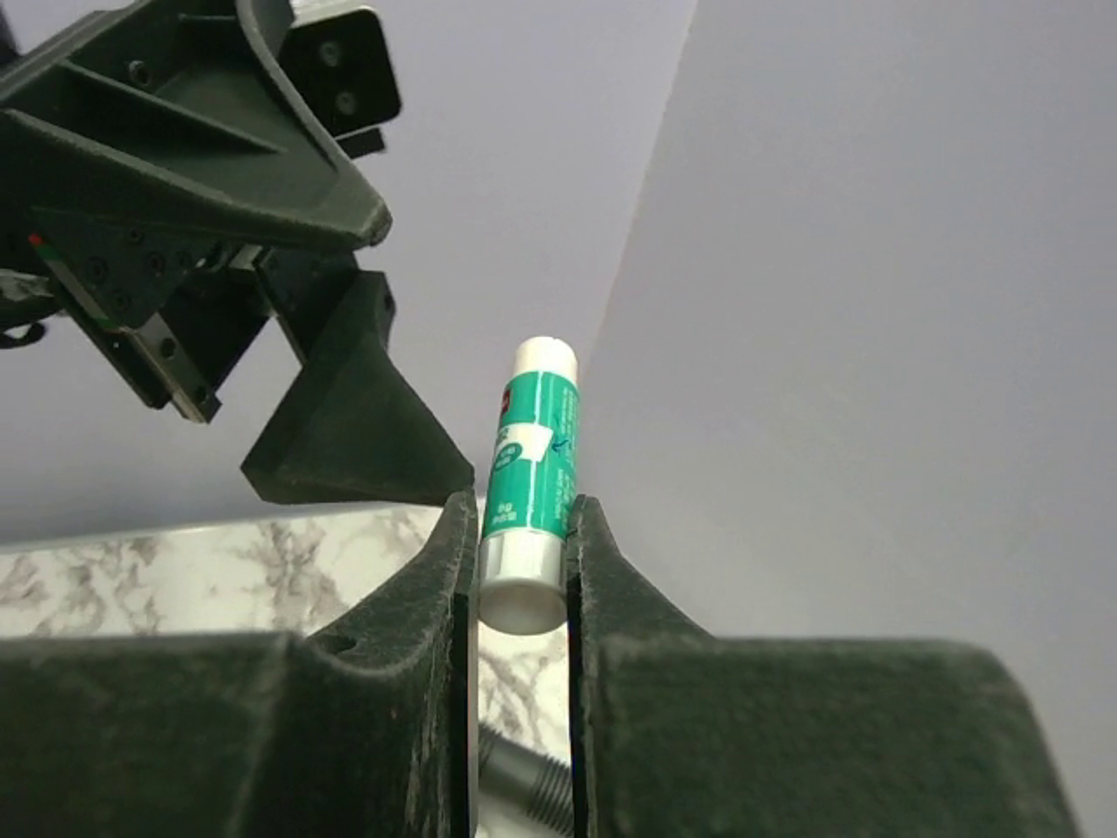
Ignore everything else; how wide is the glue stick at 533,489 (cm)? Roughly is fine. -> 2
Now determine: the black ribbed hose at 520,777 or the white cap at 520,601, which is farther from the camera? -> black ribbed hose
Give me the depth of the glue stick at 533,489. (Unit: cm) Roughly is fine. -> 14
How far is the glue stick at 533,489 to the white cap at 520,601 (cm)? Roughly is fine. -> 2
